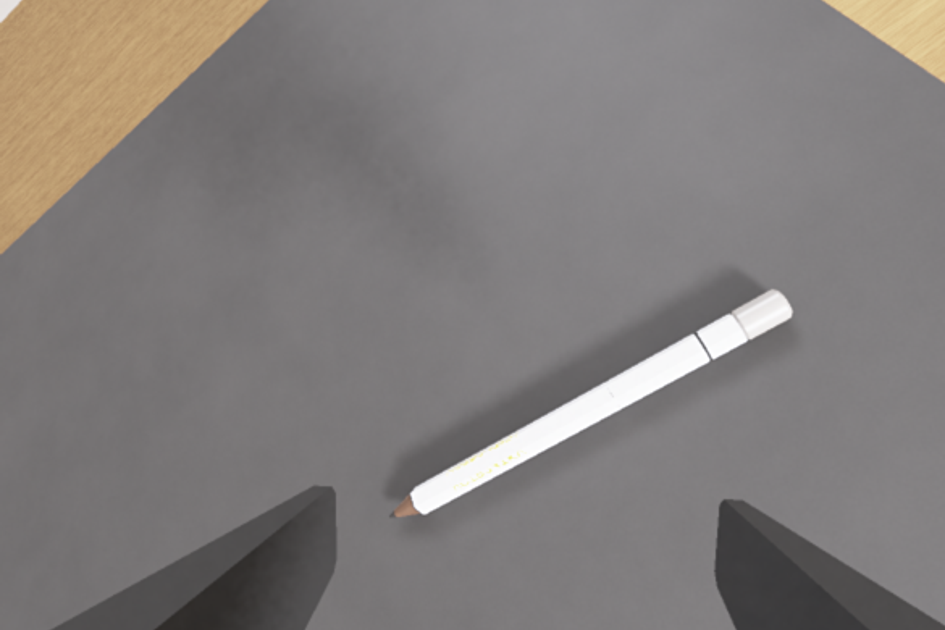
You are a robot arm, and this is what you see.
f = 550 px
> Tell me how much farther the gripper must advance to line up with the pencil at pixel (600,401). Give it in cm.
7.8 centimeters
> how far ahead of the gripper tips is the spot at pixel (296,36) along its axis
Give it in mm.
248 millimeters
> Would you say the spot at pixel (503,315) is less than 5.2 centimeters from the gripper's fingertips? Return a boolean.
False
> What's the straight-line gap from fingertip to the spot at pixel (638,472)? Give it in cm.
8.3 centimeters
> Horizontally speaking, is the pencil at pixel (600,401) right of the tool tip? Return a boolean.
True
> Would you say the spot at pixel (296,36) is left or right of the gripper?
Left
